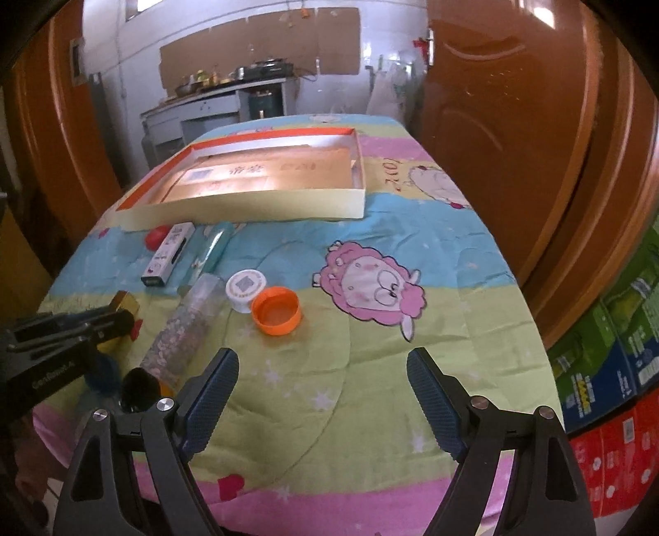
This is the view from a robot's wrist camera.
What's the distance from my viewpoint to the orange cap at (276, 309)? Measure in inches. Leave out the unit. 6.2
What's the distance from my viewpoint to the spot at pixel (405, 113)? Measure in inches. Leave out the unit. 50.3
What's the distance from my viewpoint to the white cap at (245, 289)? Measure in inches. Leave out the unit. 6.4
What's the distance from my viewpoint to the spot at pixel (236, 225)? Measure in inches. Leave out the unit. 9.1
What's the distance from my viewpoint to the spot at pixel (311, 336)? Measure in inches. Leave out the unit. 6.0
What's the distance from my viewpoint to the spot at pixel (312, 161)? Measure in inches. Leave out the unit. 12.6
